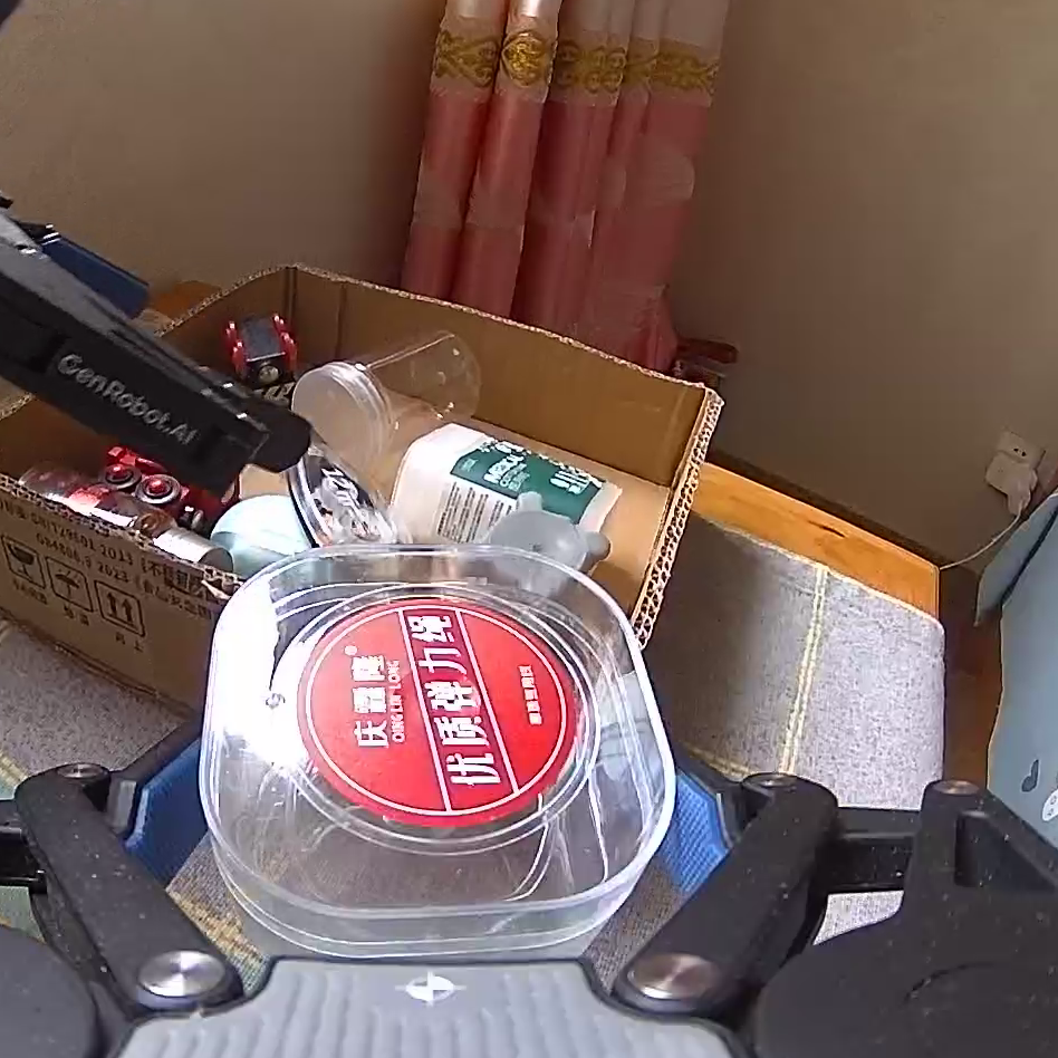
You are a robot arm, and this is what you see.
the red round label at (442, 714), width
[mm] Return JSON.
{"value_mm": 40}

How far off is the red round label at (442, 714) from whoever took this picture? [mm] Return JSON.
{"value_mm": 116}

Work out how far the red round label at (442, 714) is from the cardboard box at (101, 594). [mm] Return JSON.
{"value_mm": 199}

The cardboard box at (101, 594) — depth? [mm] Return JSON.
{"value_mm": 277}

